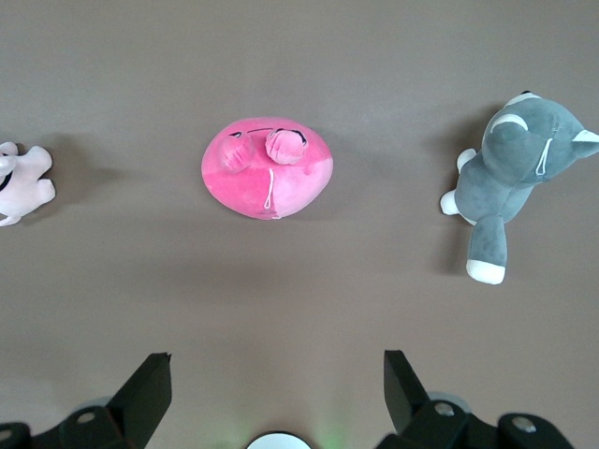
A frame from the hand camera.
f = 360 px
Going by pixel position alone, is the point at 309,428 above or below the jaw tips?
below

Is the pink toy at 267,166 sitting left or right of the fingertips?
left

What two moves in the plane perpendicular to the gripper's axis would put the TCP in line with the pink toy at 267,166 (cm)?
3.0 to the left / 10.1 up

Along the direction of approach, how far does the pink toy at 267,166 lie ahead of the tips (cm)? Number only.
31.0

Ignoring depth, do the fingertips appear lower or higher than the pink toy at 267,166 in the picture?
lower

